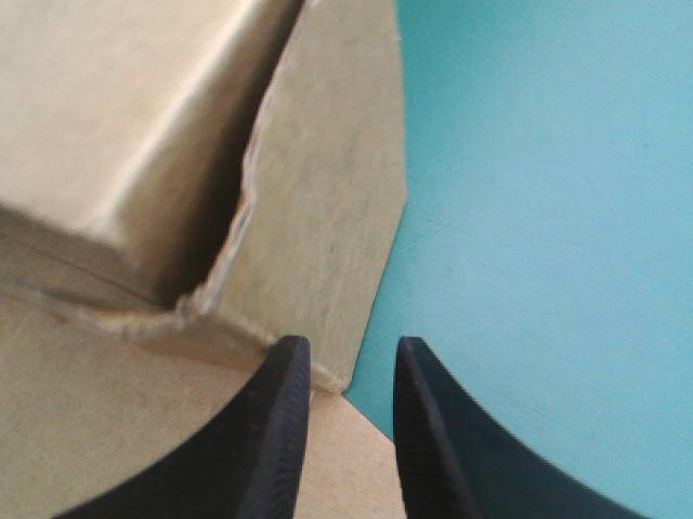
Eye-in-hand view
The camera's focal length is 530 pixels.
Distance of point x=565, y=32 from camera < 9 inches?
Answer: No.
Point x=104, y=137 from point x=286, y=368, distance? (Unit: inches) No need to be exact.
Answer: 2 inches.
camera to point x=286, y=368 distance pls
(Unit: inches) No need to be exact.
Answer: 4 inches.
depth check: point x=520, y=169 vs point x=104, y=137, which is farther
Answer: Point x=520, y=169.
